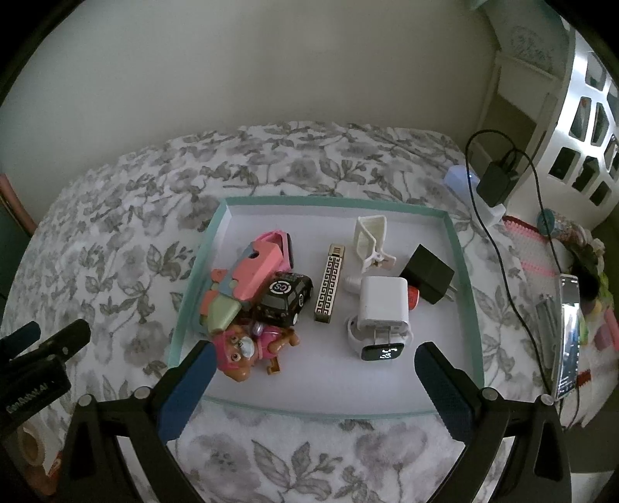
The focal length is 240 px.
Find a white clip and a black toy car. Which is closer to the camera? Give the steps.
White clip: at (370, 229), depth ≈ 23.3 cm
Black toy car: at (280, 304), depth ≈ 18.4 cm
Depths: 18.4 < 23.3
Closer: black toy car
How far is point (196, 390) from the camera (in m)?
0.081
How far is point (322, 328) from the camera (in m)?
0.225
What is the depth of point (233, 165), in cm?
36.9
